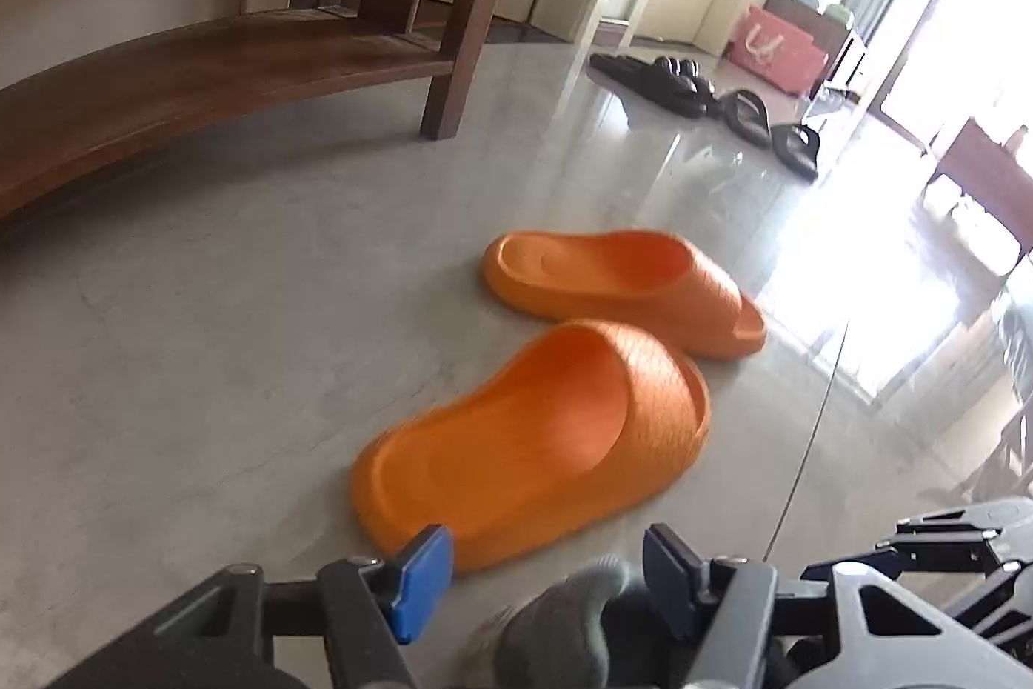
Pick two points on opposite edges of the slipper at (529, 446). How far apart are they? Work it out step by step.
True span ≈ 9.1 cm
Opposite edges: (494, 376), (573, 530)
Apparent span = √((573 − 494)² + (530 − 376)²) = 173 px
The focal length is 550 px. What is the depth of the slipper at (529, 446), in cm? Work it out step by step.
Depth = focal length × true span / apparent span = 550 × 9.1 / 173 = 28.9 cm
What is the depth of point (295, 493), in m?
0.250
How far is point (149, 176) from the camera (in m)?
0.362
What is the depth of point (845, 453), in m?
0.415
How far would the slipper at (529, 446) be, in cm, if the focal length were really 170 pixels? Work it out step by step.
Depth = focal length × true span / apparent span = 170 × 9.1 / 173 = 8.9 cm
